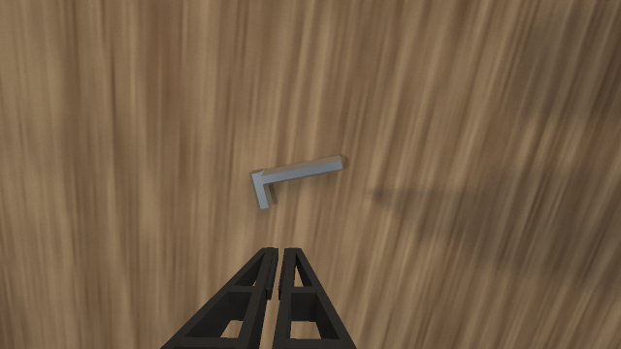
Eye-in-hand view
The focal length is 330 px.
How far is the hex key beyond where the jaws currently end, along the gripper axis?
Roughly 69 millimeters ahead of the tips.
Sideways distance, fingertips to point 441,75?
About 75 millimeters right, I think.
What forward advance puts the fingertips level with point 441,75?
Approximately 81 millimeters.
Does point 430,145 appear on the left or right relative to the tool tip?
Going by the photo, right.
In gripper terms, how much left/right and up/down until the tool tip points at point 582,27?
It needs 142 millimeters right and 76 millimeters up.
